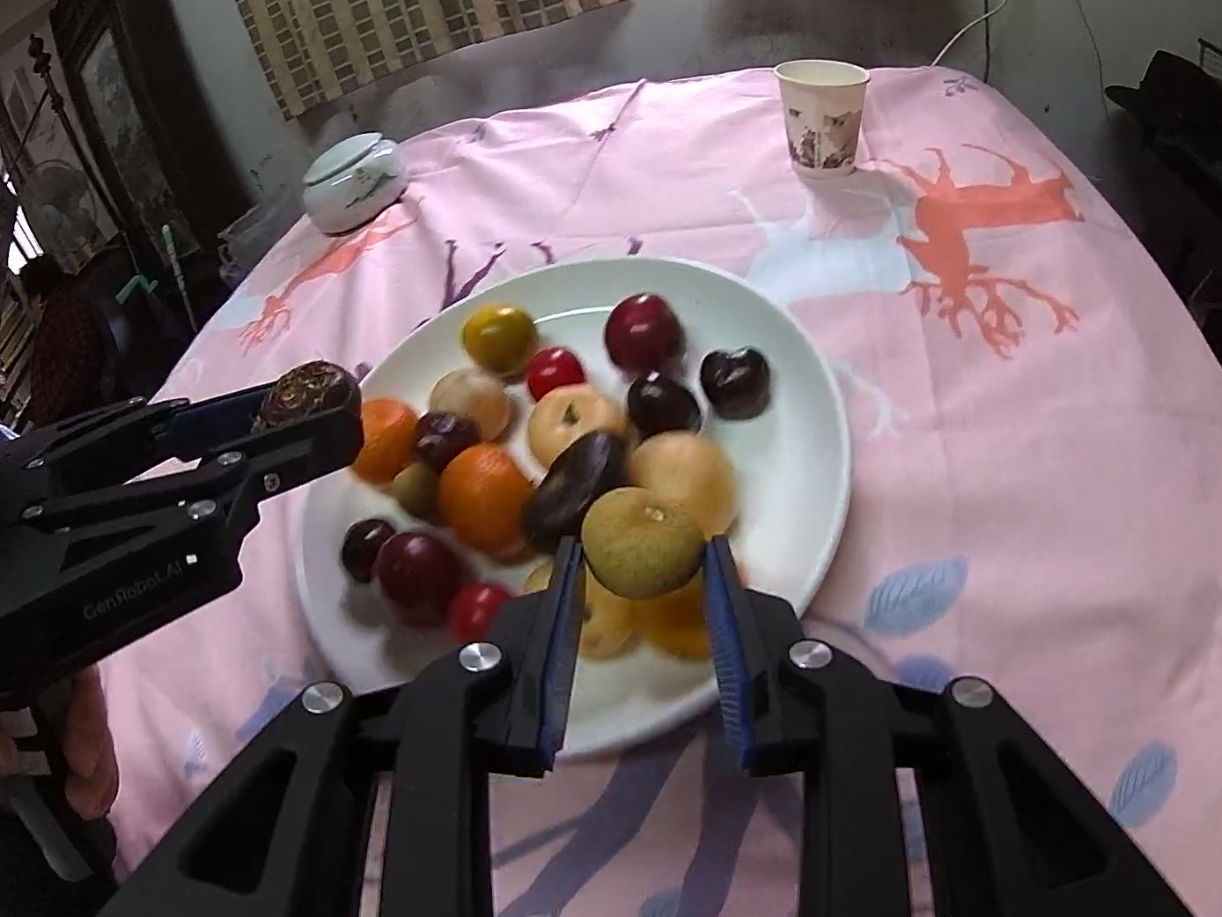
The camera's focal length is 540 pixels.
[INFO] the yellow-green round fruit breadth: 2.8 centimetres.
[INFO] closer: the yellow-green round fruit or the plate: The yellow-green round fruit.
